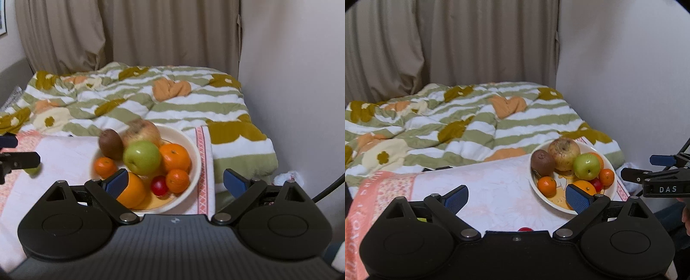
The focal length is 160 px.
Q: distance between the bowl at [195, 151] and the surface at [157, 49], in inches? Reply in plain English.
Answer: It's about 48.4 inches.
The bowl at [195, 151] is how far from the camera, in inches? Reply in plain English.
Answer: The depth is 10.9 inches.
Okay, the surface at [145, 204] versus the surface at [268, 66]: which one's closer to the camera? Reply in plain English.
Answer: Should be the surface at [145, 204].
Work out how far the surface at [196, 27] is from the camera's viewpoint. Give it in inches. Reply in plain English.
Answer: Around 42.7 inches.
For this image, determine the depth of the surface at [157, 49]. Give it in inches. Reply in plain English.
Answer: It's 48.9 inches away.
Where along the depth axis is the surface at [126, 199], counting from the camera, in inches? Reply in plain English.
Answer: 8.0 inches from the camera.
Tell me the distance between the camera and the surface at [113, 12]. Give it in inches. Reply in plain English.
Answer: That's 38.5 inches.
How far does the surface at [115, 163] lie from the point of view of this shot, in inches? Reply in plain English.
Answer: Looks like 11.0 inches.
